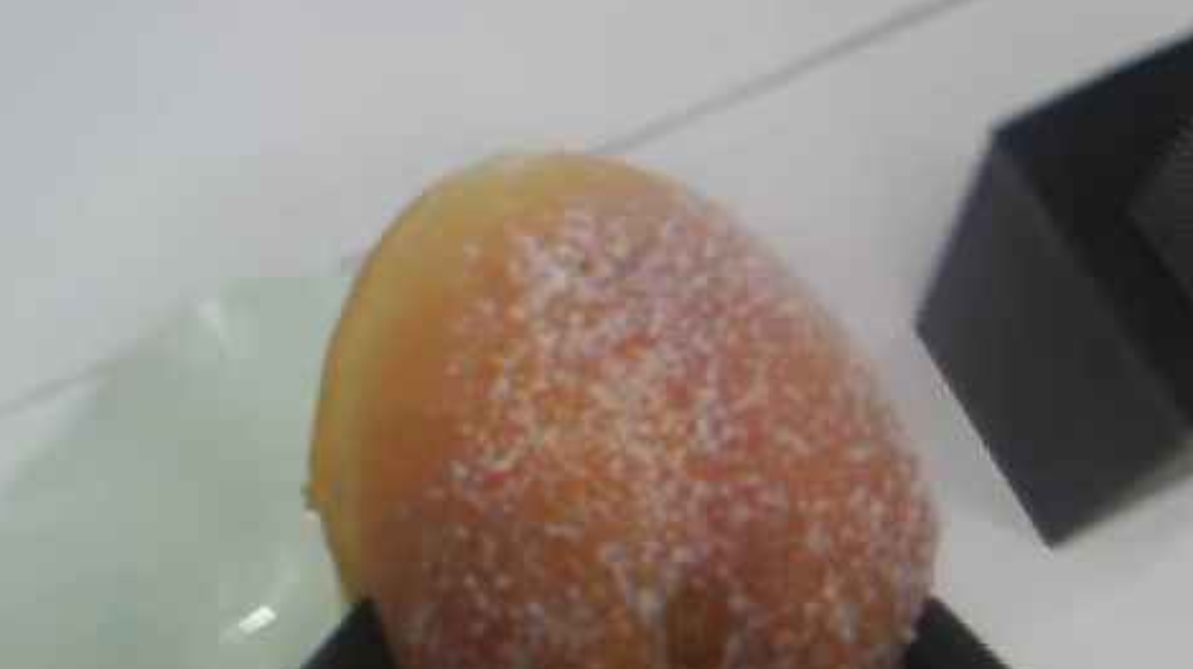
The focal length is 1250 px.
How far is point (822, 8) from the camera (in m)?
0.394
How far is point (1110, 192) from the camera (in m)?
0.330
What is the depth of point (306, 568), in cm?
33.9
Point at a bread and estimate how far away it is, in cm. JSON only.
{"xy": [616, 487], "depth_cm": 10.1}
